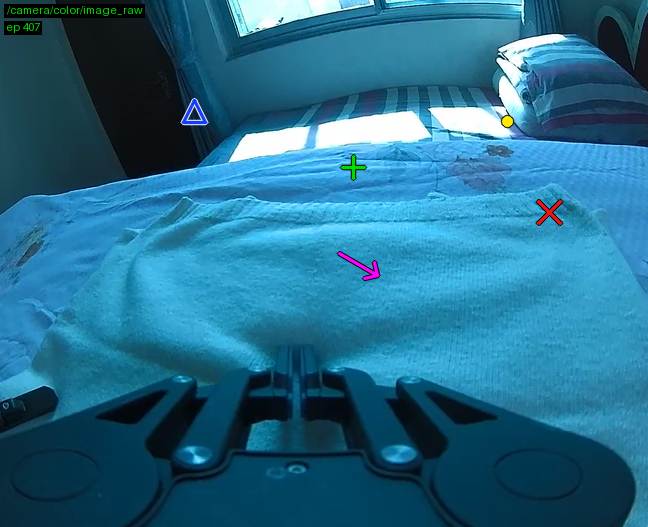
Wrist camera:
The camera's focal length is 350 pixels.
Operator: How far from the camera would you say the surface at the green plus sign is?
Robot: The depth is 12.3 in.
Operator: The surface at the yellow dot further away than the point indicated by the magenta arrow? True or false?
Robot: True
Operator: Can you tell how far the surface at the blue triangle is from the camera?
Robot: I'd say 67.5 in.
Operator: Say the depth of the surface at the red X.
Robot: 7.5 in or so.
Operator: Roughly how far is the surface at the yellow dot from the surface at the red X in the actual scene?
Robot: Estimated: 43.5 in.
